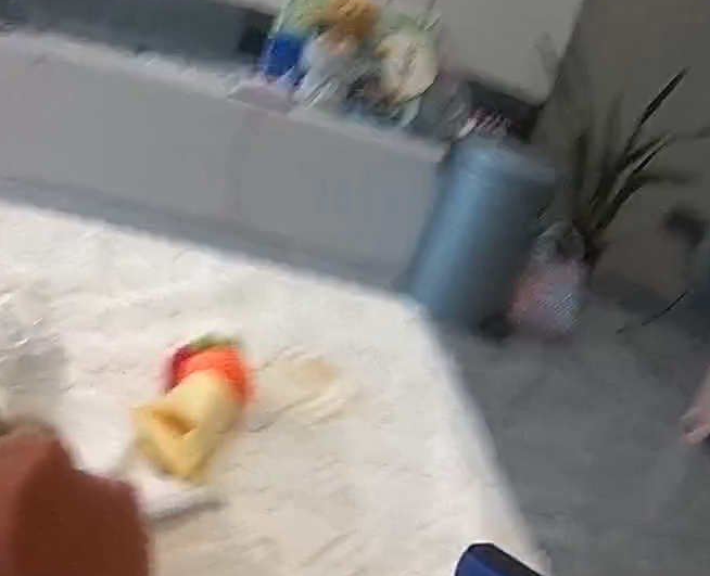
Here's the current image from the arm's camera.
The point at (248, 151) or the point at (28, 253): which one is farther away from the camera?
The point at (248, 151).
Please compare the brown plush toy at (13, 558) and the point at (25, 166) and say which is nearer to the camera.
The brown plush toy at (13, 558).
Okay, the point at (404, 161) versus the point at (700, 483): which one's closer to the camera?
The point at (700, 483).
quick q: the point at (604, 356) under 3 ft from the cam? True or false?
False.
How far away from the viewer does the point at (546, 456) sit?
4.6 ft.
